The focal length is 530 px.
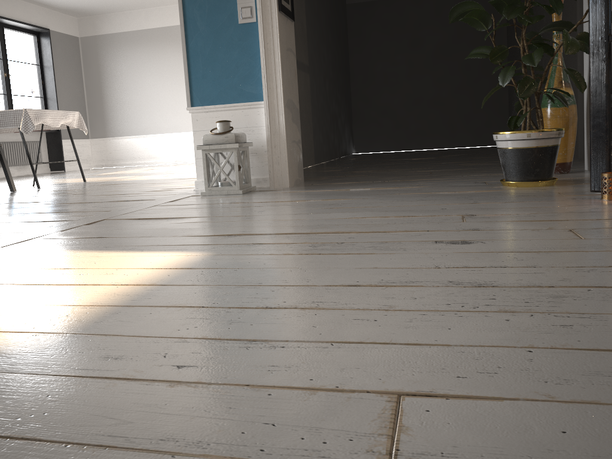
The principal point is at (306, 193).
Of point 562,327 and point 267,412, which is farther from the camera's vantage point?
point 562,327

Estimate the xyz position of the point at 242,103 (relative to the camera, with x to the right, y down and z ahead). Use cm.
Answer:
(-43, -61, 362)

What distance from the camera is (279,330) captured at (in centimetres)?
91

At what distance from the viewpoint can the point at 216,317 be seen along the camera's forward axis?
100 cm

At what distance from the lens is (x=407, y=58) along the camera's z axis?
30.0ft

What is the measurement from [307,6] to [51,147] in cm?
618

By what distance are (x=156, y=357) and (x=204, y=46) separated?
3142 mm

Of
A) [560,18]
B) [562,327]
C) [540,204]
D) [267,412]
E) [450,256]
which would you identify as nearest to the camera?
[267,412]

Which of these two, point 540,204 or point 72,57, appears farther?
point 72,57

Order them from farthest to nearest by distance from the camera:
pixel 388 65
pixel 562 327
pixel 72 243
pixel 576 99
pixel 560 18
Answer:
pixel 388 65 → pixel 576 99 → pixel 560 18 → pixel 72 243 → pixel 562 327

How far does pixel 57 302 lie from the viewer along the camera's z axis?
117cm

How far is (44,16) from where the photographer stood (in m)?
9.63

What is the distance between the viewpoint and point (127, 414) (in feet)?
2.15

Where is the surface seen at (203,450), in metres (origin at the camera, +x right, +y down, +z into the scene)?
(-0.11, 0.28, 0.57)

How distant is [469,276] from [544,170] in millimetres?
1828

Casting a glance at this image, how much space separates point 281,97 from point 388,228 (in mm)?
1946

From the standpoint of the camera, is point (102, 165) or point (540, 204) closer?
point (540, 204)

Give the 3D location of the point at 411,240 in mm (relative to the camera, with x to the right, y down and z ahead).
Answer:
(318, 142, 1595)

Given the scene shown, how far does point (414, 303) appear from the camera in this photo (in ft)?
3.30

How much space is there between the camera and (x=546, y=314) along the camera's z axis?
90 cm

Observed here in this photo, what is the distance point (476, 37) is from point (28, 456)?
9.30 meters

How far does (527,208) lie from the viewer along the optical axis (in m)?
2.07

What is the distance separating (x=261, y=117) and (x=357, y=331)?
287cm
